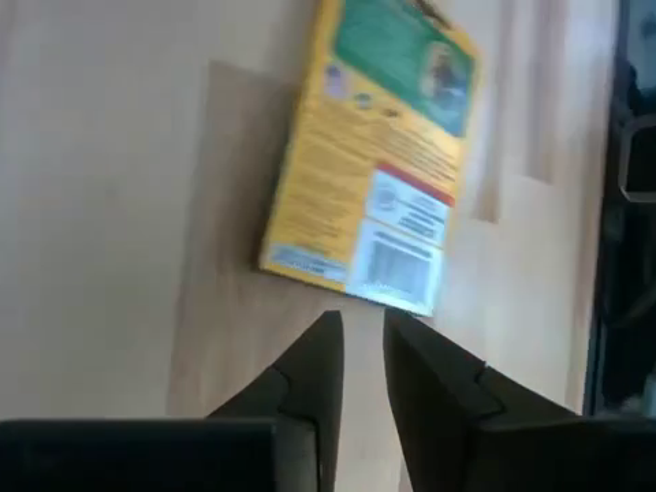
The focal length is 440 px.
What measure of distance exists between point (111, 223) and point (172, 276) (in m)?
0.019

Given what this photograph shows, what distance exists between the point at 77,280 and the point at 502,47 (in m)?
0.186

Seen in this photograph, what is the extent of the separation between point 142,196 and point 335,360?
63 millimetres

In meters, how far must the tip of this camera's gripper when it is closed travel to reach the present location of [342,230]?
0.032

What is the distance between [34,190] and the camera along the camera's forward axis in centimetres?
9.3

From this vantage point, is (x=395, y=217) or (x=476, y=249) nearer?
(x=395, y=217)

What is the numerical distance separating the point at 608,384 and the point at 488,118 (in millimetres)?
185

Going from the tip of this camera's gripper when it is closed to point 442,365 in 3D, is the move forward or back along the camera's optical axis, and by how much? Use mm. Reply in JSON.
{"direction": "back", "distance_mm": 35}

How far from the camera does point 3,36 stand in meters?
0.089

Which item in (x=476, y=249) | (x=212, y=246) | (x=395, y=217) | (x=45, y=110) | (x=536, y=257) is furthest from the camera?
(x=536, y=257)

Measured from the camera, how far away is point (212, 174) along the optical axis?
11.6cm

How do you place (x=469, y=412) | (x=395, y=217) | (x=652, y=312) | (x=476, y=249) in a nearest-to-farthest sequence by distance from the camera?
1. (x=469, y=412)
2. (x=395, y=217)
3. (x=476, y=249)
4. (x=652, y=312)

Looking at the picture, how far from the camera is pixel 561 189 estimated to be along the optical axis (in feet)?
0.733

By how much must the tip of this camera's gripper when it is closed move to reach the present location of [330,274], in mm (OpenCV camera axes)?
(-9, -12, 18)

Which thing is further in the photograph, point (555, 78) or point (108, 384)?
point (555, 78)

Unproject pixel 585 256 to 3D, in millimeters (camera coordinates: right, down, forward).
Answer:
(142, 6, 242)

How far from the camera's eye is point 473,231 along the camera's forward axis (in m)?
0.182

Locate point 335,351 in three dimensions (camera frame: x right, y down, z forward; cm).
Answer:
(0.1, 1.9, 8.1)

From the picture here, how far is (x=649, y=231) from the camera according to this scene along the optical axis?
0.237 meters

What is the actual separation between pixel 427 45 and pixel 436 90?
1.5 centimetres

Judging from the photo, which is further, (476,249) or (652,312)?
(652,312)

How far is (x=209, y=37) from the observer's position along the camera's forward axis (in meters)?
0.114

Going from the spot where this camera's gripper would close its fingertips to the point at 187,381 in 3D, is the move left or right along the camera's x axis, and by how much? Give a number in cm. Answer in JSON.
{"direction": "left", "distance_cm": 4.6}

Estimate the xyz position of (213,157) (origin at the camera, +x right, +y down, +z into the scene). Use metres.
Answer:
(-0.030, -0.023, 0.116)

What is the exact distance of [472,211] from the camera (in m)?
0.181

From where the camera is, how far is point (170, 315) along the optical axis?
4.35 inches
